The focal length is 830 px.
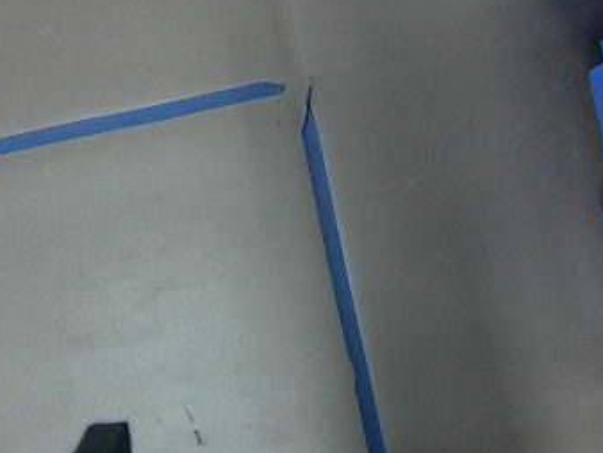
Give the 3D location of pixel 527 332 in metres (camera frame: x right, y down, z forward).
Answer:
(0.130, 0.061, 0.482)

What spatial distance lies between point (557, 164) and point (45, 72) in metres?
0.31

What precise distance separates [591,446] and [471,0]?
268 mm

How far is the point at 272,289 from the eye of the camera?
487 millimetres

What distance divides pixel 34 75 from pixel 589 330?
359mm

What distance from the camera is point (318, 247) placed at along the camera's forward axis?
0.48 meters

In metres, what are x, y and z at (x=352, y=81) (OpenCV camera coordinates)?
(0.030, -0.086, 0.484)

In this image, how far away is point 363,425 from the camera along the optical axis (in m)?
0.49

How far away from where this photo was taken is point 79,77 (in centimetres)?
48.9

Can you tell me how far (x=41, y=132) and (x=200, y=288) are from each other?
0.435ft

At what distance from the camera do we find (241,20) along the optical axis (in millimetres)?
485

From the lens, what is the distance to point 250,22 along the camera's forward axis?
485mm

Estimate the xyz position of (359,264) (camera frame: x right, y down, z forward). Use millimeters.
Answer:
(34, 22, 485)

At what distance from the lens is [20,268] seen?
1.610 ft

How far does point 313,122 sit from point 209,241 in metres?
0.09

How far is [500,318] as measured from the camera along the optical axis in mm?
482

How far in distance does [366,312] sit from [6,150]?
0.769ft

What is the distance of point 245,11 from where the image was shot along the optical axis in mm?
485
